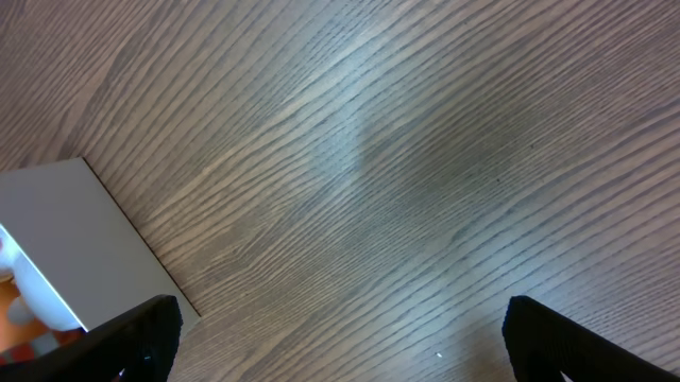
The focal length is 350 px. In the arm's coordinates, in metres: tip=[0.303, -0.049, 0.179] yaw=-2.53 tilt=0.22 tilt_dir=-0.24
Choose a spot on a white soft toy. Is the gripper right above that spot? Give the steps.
White soft toy: pixel (38, 302)
Where the gripper would land: (372, 171)
Error right in the picture ≈ -0.270 m
Error up in the picture ≈ -0.108 m
Picture right, in the arm's axes = (cos(yaw), sin(yaw)) = (cos(-2.53), sin(-2.53)) = (-0.819, -0.574)
Picture up, in the arm's axes = (-sin(yaw), cos(yaw)) = (0.574, -0.819)
Move = error right × picture right + error up × picture up = -0.270 × (-0.819, -0.574) + (-0.108) × (0.574, -0.819) = (0.159, 0.243) m
New position = tip + move = (0.303, -0.049) + (0.159, 0.243) = (0.462, 0.194) m
Distance to move = √(0.159² + 0.243²) = 0.290 m
Lined up (within 0.02 m)? 0.290 ≥ 0.02, so no
